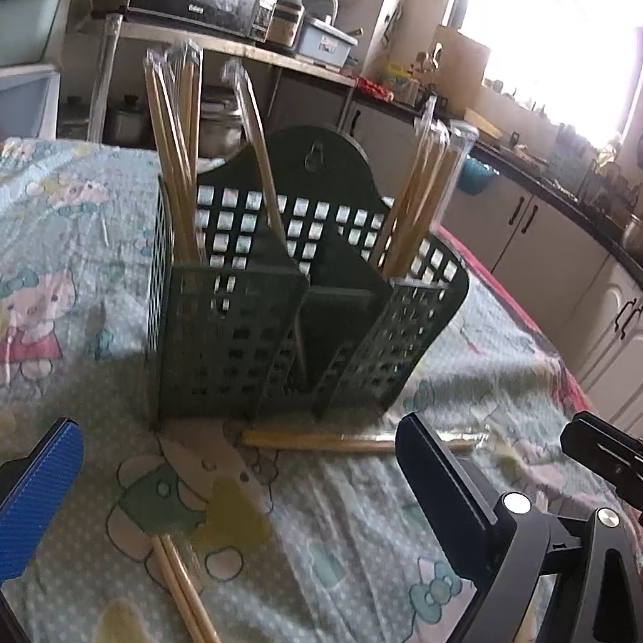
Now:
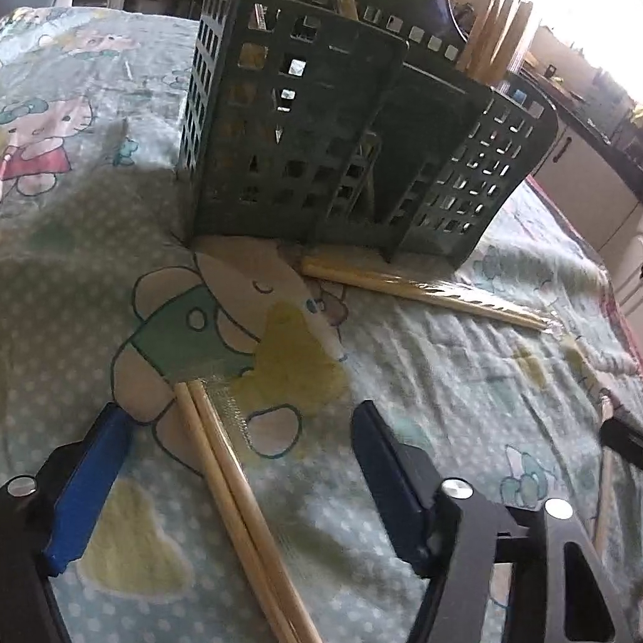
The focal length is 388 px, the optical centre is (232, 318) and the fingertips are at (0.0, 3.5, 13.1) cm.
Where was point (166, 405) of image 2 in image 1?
[150, 549]
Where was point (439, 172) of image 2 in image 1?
[355, 350]
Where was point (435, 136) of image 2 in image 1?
[348, 327]
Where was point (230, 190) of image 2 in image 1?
[183, 385]
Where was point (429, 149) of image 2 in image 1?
[344, 336]
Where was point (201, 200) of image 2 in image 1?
[161, 396]
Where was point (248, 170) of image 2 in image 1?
[196, 367]
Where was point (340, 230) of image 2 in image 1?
[277, 401]
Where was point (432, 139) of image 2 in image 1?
[346, 329]
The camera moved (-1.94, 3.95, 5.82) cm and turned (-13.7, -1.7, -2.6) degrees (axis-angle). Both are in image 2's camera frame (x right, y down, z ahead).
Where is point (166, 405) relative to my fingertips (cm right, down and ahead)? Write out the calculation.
In image 1: (150, 549)
Lens distortion: too large to triangulate
Depth ≈ 11.8 cm
Right of the camera = (x - centre x) · depth / focal length = (166 - 232) · 11.8 / 388 = -2.0 cm
Down from the camera = (y - centre y) · depth / focal length = (405 - 318) · 11.8 / 388 = 2.6 cm
Offset = (right, down, depth) - fingertips = (-2.0, 2.6, 11.8) - (0.0, 3.5, 13.1) = (-2.0, -0.9, -1.3) cm
Between the fingers? maybe
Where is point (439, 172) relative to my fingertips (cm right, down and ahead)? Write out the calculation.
In image 1: (355, 350)
Lens distortion: too large to triangulate
Depth ≈ 15.2 cm
Right of the camera ≈ 9.6 cm
Down from the camera ≈ -6.8 cm
Offset = (right, down, depth) - fingertips = (9.6, -6.8, 15.2) - (0.0, 3.5, 13.1) = (9.6, -10.3, 2.1) cm
Between the fingers? no
